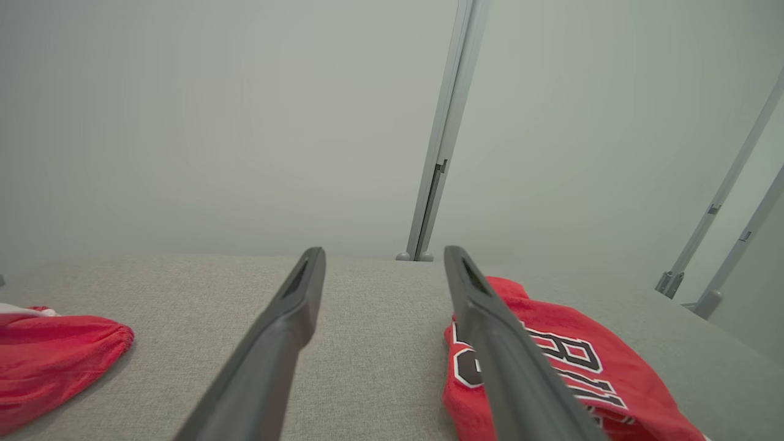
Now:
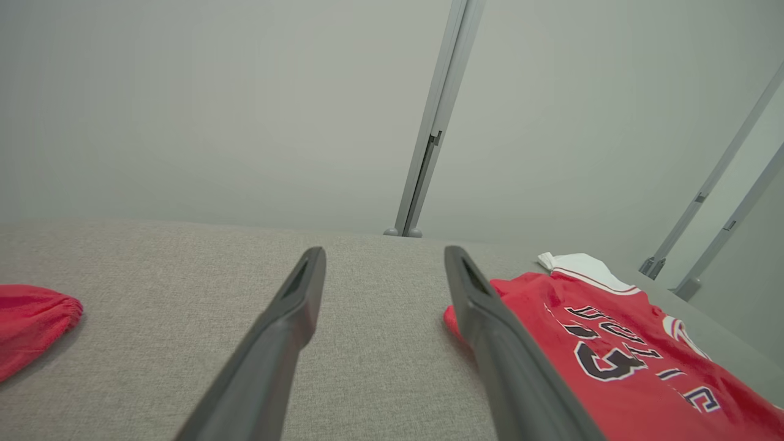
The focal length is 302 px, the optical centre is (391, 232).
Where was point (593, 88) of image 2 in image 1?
[591, 111]
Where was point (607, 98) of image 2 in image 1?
[607, 119]
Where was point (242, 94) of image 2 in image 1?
[263, 137]
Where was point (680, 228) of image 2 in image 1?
[696, 241]
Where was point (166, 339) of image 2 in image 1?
[205, 360]
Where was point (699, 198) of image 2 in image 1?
[712, 210]
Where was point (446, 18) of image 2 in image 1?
[445, 59]
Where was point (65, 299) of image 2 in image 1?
[120, 327]
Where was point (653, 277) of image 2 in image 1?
[672, 292]
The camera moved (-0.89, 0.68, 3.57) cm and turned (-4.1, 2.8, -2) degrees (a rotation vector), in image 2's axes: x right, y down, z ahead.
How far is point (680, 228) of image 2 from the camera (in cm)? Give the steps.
In image 1: (696, 241)
Lens distortion: too large to triangulate
Depth by eye ≈ 105.6 cm
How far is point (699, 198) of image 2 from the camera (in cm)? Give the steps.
In image 1: (712, 210)
Lens distortion: too large to triangulate
Depth by eye ≈ 100.6 cm
